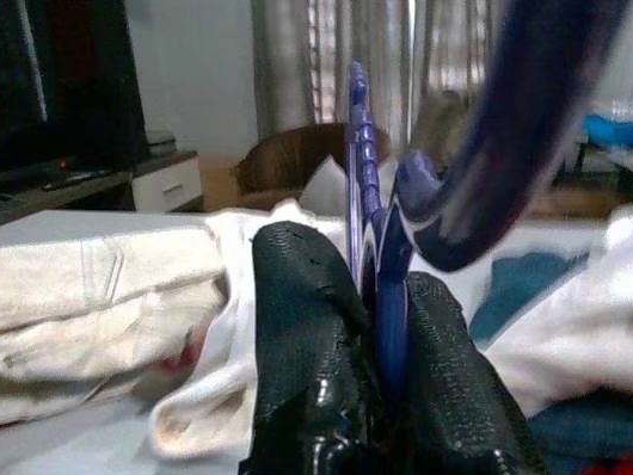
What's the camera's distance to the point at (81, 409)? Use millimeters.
368 mm.
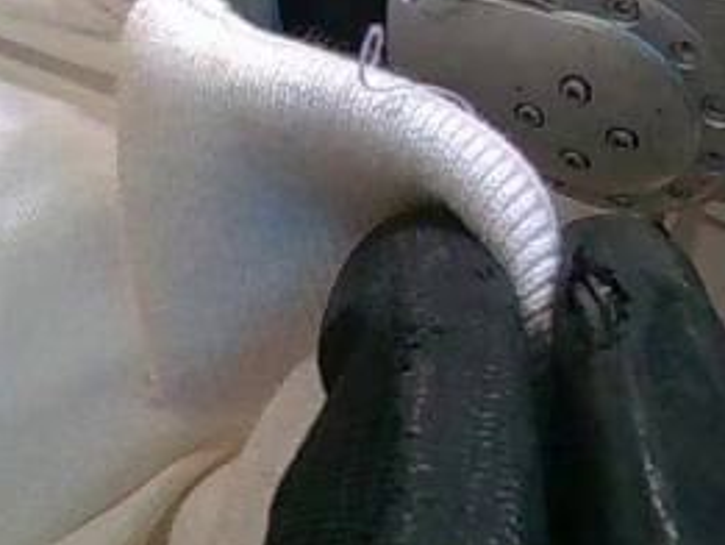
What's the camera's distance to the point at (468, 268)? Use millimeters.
78 mm.
